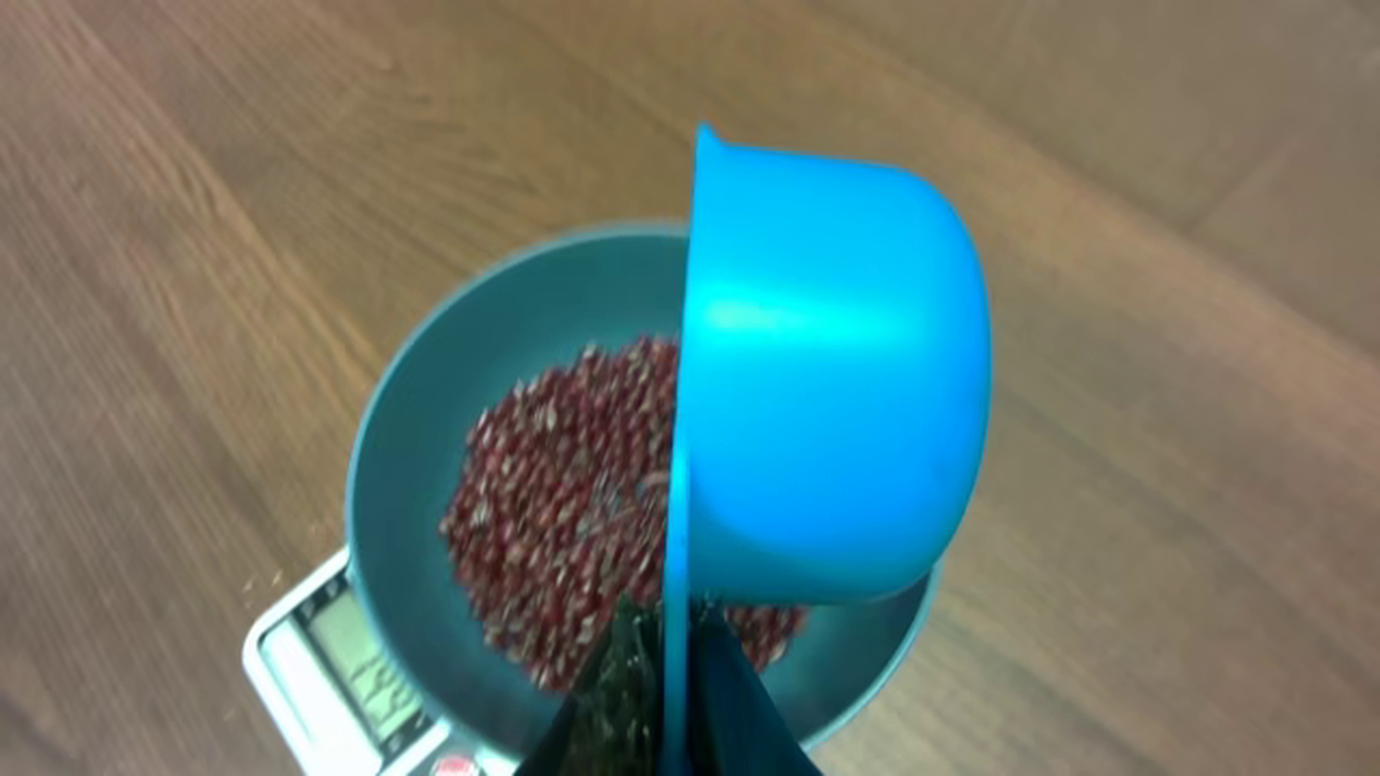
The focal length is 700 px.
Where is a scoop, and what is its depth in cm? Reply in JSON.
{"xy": [835, 341], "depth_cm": 9.5}
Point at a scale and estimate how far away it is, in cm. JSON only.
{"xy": [352, 721], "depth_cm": 24.0}
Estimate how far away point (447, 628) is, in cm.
21.3
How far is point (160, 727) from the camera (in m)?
0.249
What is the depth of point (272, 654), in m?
0.249
